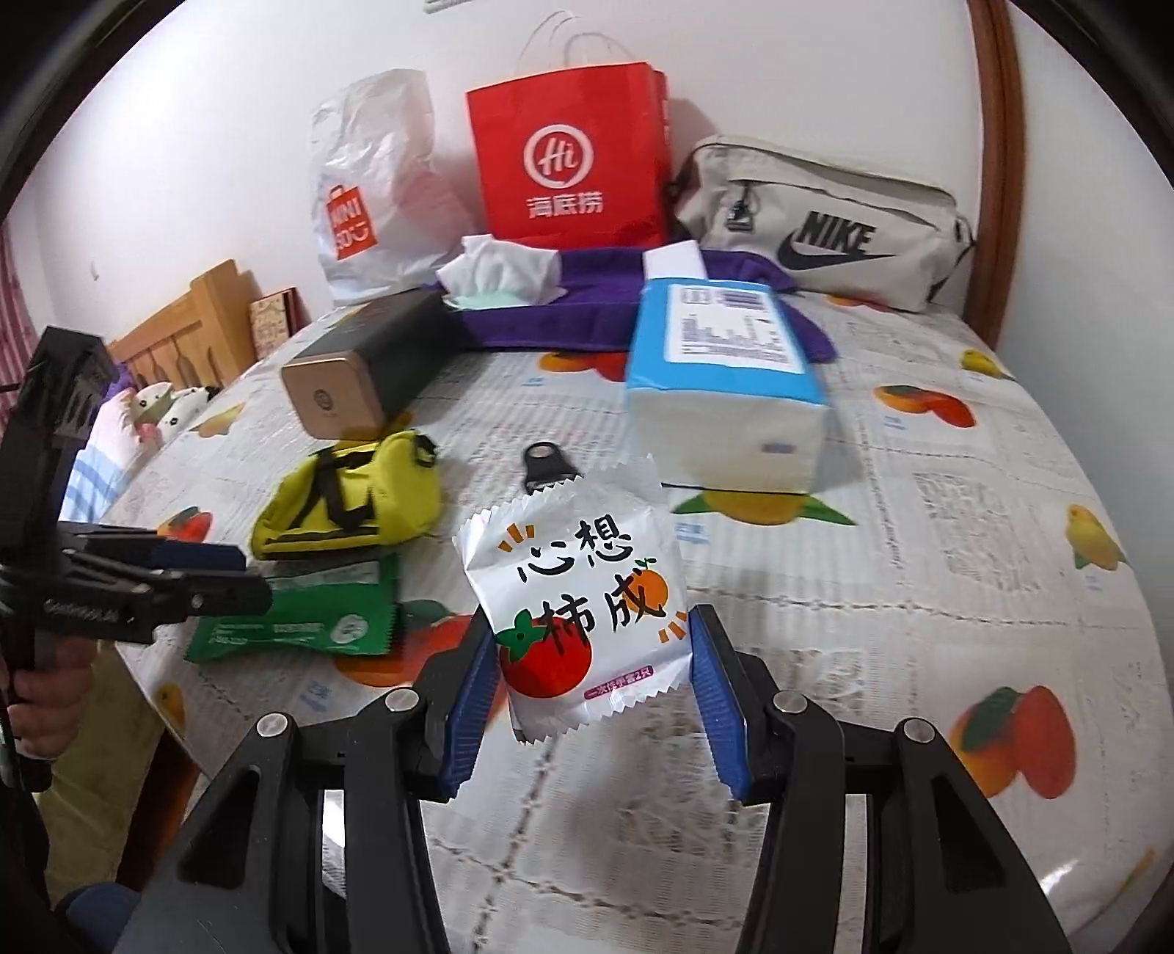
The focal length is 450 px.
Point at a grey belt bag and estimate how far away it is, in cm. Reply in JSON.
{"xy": [822, 221], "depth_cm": 37.8}
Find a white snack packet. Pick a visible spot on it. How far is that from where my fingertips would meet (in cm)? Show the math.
Where the fingertips would meet: at (600, 623), depth ≈ 12.9 cm
White snack packet: at (580, 602), depth ≈ 10.8 cm
Ahead = object depth - fingertip depth = 10.8 - 12.9 = -2.1 cm
Right of the fingertips ≈ -0.5 cm
Down from the fingertips ≈ -1.1 cm
Total distance = √(ahead² + right² + down²) = √((-2.1)² + (-0.5)² + (-1.1)²) = 2.4 cm
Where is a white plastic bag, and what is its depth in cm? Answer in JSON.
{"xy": [367, 199], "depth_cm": 41.5}
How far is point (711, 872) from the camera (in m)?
0.095
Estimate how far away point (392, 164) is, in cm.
39.2
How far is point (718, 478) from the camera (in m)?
0.208
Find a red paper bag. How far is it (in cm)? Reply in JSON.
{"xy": [569, 162], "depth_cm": 42.2}
